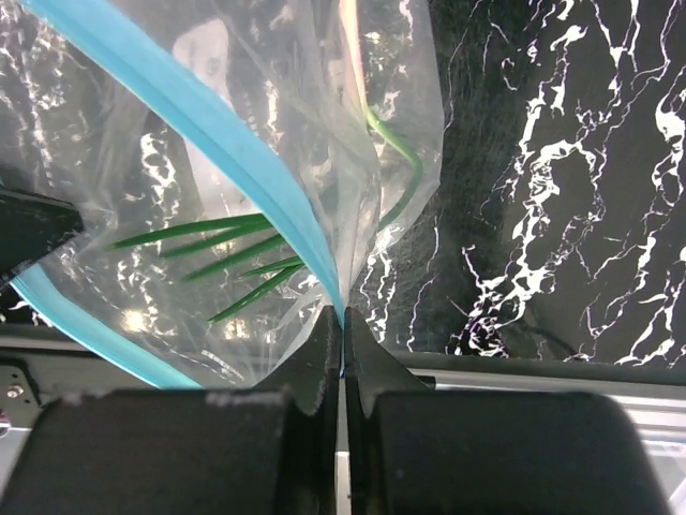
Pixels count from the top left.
**Question:** how far apart the spot at (553, 200) and the spot at (640, 167)
I need it in millimeters. Return JSON.
**Answer:** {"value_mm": 66}

**Question:** what depth is the spot at (636, 128) at
I need it in millimeters. Return JSON.
**Answer:** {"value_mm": 306}

**Question:** Using depth, how far is the spot at (131, 123) from the spot at (421, 164) in millimeters? Return JSON.
**Answer:** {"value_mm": 226}

**Question:** Tell me how far into the scene the spot at (528, 176) sits, measured from the camera. I need it in millimeters. Return JSON.
**Answer:** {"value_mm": 328}

**Question:** Compare the spot at (553, 200) with the spot at (429, 63): which one is closer to the camera? Return JSON.
**Answer:** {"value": "spot at (429, 63)"}

**Question:** Distance between the spot at (528, 176) and the spot at (429, 63) please
I need it in millimeters. Return JSON.
**Answer:** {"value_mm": 117}

